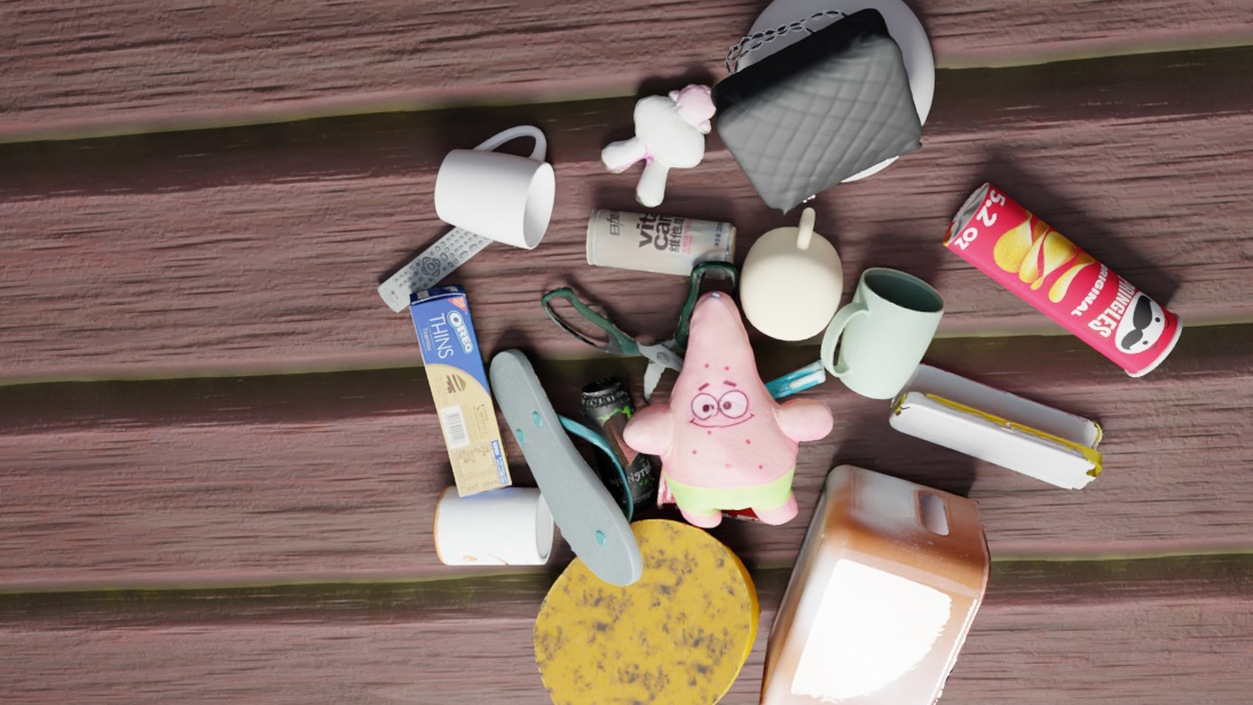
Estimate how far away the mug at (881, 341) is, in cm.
98.4
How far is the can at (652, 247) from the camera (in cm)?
99.2
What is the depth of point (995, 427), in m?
1.00
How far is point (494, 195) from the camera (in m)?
0.94
